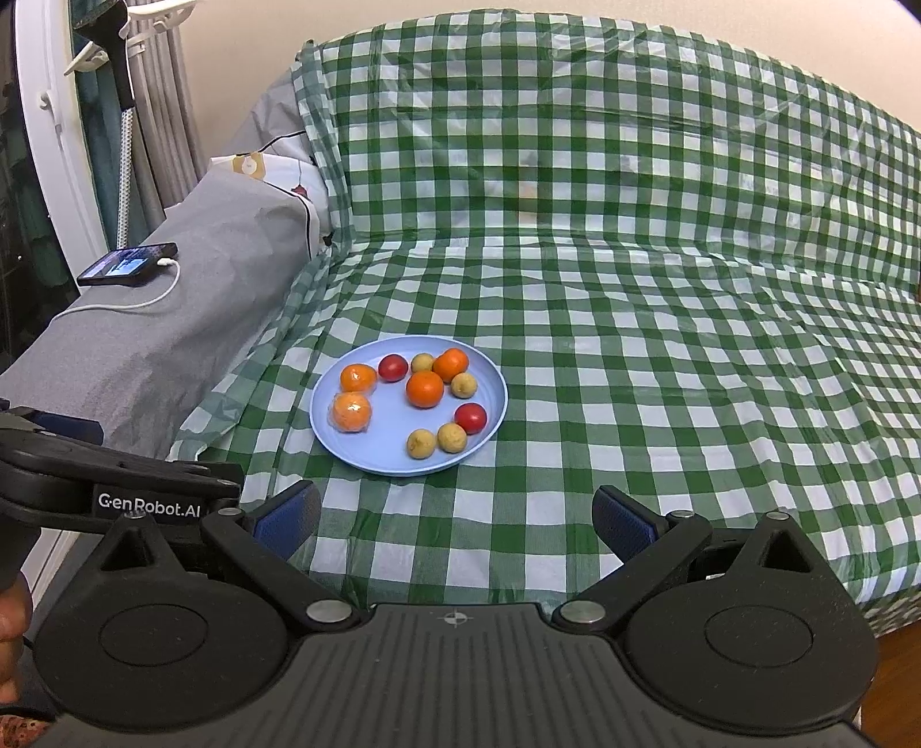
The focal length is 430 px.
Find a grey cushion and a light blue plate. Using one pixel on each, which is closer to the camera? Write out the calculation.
Grey cushion: at (144, 346), depth ≈ 34.4 cm
Light blue plate: at (375, 455), depth ≈ 39.2 cm
Comparison: 34.4 < 39.2
Answer: grey cushion
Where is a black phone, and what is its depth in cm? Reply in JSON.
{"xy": [128, 264], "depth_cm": 37.8}
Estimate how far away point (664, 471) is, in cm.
36.5
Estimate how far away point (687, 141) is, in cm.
59.5
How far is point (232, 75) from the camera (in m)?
0.76
